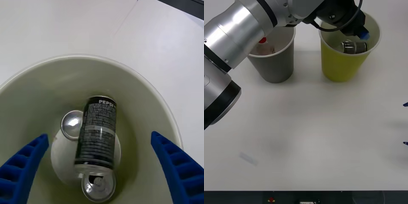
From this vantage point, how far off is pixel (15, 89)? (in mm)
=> 185 millimetres
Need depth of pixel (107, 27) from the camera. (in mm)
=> 475 millimetres
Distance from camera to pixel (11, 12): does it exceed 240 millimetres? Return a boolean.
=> true
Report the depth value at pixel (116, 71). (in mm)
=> 199 millimetres
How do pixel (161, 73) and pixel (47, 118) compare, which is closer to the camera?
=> pixel (47, 118)
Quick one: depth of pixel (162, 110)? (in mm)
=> 181 millimetres
